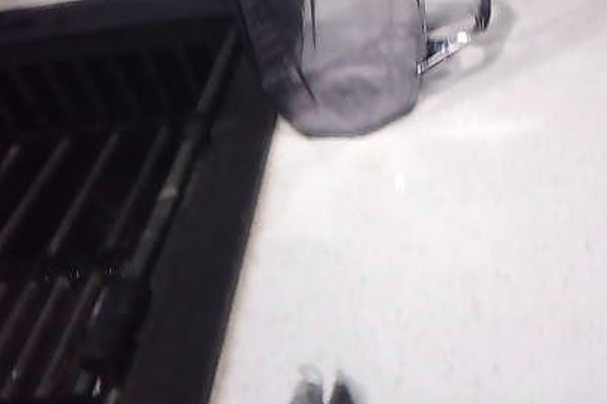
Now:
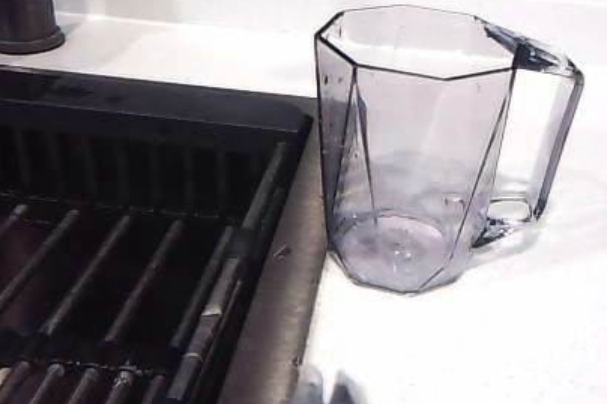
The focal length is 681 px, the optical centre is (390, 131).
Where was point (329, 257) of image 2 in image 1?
[280, 119]
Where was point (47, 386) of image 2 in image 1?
[56, 298]
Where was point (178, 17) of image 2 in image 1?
out of view
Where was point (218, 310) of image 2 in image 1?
[174, 191]
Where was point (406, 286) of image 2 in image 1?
[355, 126]
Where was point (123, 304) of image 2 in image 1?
[120, 214]
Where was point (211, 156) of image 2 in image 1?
[171, 56]
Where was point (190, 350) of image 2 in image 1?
[147, 232]
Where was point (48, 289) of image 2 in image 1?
[49, 216]
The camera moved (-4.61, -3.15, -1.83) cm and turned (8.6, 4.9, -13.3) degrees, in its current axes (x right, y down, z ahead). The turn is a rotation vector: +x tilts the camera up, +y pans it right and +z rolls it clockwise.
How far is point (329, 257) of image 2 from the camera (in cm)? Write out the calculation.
Same point in image 1: (280, 119)
Lens distortion: small
Corrected for the turn = (280, 119) rotated by (-8.6, -4.9, 13.3) degrees = (213, 189)
Parallax in x = 213 - 329 = -116 px
Pixels from centre = 213 - 390 = -177 px
Depth = (focal length · move right - pixels from centre · move ahead) / parallax = (681 · (-4.61) - (-177) · (-1.83)) / (-116) = (-3139.41 - 323.91) / (-116) = -3463.32 / (-116) = 29.9 cm
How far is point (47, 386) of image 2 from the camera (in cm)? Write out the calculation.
Same point in image 1: (56, 298)
Lens distortion: small
Corrected for the turn = (56, 298) rotated by (-8.6, -4.9, 13.3) degrees = (-81, 324)
Parallax in x = -81 - 47 = -128 px
Pixels from centre = -81 - 390 = -471 px
Depth = (focal length · move right - pixels from centre · move ahead) / parallax = (681 · (-4.61) - (-471) · (-1.83)) / (-128) = (-3139.41 - 861.93) / (-128) = -4001.34 / (-128) = 31.3 cm
